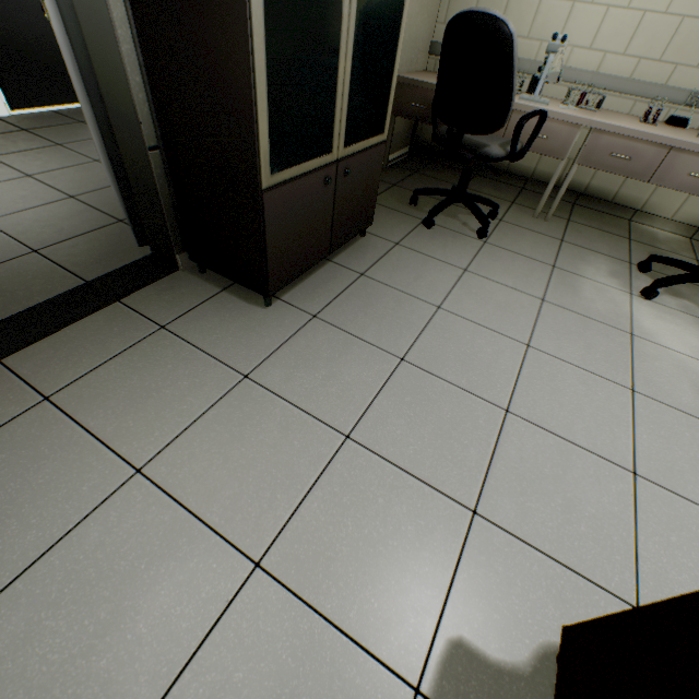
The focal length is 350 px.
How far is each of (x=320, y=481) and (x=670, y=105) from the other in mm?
3876

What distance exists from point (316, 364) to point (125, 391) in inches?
29.7

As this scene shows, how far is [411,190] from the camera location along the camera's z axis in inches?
125

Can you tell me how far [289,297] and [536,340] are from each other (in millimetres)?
1337

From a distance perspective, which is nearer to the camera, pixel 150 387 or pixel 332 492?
pixel 332 492

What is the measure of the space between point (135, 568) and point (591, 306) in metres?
2.55

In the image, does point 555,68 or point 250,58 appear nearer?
point 250,58

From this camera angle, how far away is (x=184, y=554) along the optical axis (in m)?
0.99

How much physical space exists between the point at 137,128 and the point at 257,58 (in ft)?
2.34

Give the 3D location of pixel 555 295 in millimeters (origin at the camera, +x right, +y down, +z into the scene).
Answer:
(1295, -340, 2199)

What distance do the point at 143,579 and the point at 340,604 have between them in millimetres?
536

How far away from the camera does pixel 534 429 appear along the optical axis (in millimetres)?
1444

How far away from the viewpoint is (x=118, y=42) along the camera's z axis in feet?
4.14

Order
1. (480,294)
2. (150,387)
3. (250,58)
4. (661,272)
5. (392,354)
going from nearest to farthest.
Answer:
(250,58), (150,387), (392,354), (480,294), (661,272)

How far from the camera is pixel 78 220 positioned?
2180 mm

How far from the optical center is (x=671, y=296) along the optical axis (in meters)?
2.36

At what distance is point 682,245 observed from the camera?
3.01 meters

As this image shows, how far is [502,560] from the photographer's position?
42.4 inches

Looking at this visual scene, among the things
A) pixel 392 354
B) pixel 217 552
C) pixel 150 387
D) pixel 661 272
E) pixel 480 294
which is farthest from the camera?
pixel 661 272

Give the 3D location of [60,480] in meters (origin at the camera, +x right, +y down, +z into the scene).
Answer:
(-0.91, 0.41, 1.10)

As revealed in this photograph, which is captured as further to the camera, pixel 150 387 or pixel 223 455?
pixel 150 387

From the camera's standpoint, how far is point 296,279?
200cm

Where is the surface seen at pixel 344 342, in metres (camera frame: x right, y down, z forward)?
(-0.02, -0.03, 1.68)
